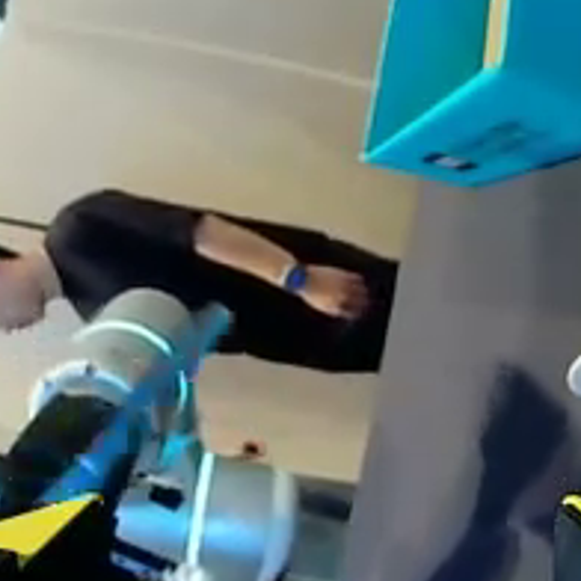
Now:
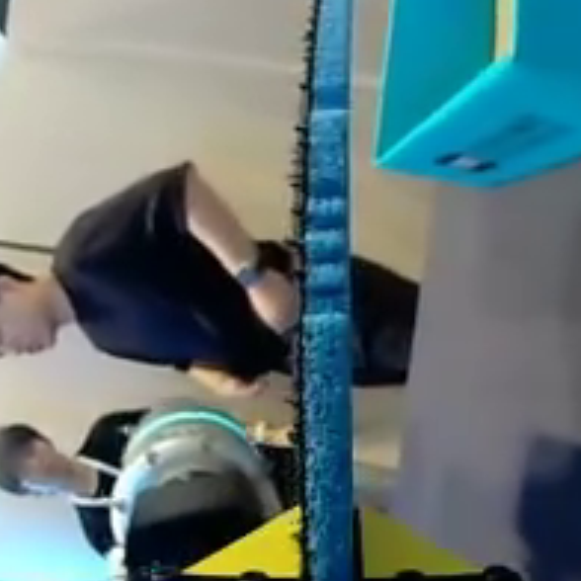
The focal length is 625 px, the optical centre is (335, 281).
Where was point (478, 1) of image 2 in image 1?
[472, 13]
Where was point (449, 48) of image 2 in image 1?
[441, 55]
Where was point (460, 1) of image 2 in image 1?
[454, 12]
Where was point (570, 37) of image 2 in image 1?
[553, 51]
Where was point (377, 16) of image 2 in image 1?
[370, 20]
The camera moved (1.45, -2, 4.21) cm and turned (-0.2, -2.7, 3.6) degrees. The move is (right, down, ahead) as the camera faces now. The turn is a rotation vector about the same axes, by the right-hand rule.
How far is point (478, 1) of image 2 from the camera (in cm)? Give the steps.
Match in image 1: (472, 13)
Lens distortion: too large to triangulate
Estimated depth ≈ 72.3 cm
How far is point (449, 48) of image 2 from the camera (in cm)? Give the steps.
Match in image 1: (441, 55)
Lens distortion: too large to triangulate
Estimated depth ≈ 71.7 cm
